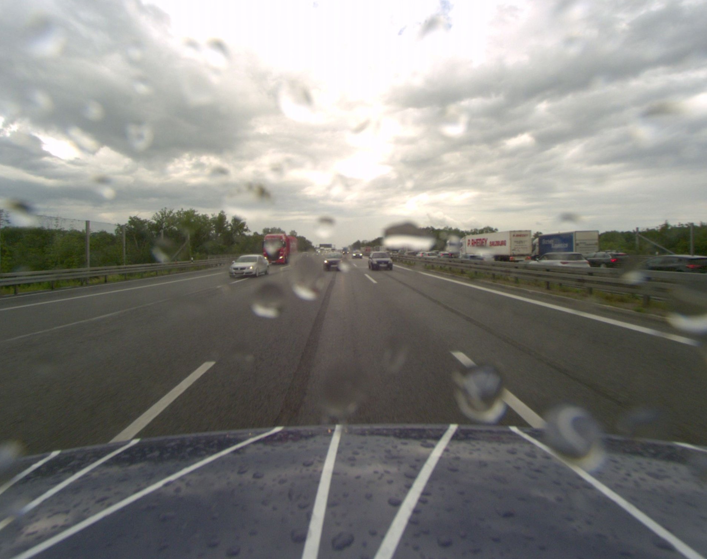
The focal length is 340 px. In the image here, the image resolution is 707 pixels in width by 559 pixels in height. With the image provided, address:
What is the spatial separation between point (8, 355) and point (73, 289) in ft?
48.1

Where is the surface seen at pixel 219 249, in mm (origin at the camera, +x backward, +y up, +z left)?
(-75411, 6845, 30422)

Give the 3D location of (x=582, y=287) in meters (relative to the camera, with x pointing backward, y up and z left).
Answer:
(-9.76, -0.19, -6.37)

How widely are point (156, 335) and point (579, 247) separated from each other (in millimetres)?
39435

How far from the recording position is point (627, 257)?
2540 centimetres

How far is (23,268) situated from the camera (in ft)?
182

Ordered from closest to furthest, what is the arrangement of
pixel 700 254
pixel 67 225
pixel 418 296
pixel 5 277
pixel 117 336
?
1. pixel 117 336
2. pixel 418 296
3. pixel 5 277
4. pixel 67 225
5. pixel 700 254

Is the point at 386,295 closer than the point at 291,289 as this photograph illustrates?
Yes

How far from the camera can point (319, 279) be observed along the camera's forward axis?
19.2 m

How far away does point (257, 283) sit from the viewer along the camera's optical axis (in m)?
17.6

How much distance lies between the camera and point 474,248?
50.5 metres

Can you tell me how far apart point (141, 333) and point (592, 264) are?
2256cm

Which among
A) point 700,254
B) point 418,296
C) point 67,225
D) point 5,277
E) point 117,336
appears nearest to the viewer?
point 117,336

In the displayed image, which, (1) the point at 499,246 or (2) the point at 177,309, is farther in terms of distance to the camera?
(1) the point at 499,246

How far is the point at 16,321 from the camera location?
873 centimetres

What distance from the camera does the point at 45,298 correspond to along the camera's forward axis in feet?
45.3

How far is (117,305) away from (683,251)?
49.3 metres

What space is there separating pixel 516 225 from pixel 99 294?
39.4 meters

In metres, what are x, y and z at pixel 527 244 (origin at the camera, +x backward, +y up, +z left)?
(-39.68, 4.10, -19.91)

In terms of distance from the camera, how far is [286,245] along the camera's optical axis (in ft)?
135

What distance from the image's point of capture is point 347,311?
9293 mm

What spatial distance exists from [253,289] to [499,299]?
32.7ft

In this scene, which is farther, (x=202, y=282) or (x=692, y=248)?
(x=692, y=248)
